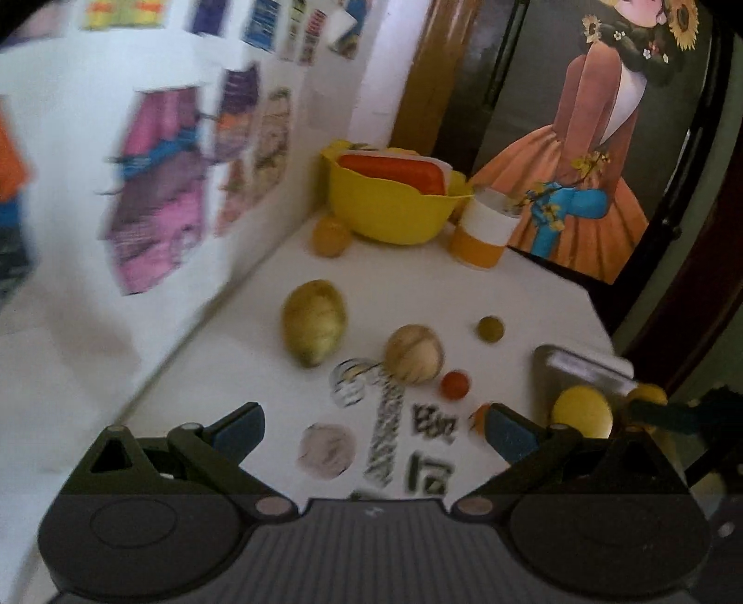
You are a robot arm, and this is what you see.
> From the camera's perspective, is 'to the left of the white-and-orange cup' a wrong description of where the pale yellow fruit at (313, 313) is?
no
> Cutting the photo along a vertical line between the pale yellow fruit at (313, 313) and the white-and-orange cup, which half, right or left, would the white-and-orange cup end up in?
right
> Switching sharp focus from the white-and-orange cup to the pale yellow fruit at (313, 313), should the focus distance move farther or nearer?
nearer
> Were the two exactly the same model, which would appear tinier in this gripper's view, the pale yellow fruit at (313, 313) or the white-and-orange cup?
the white-and-orange cup
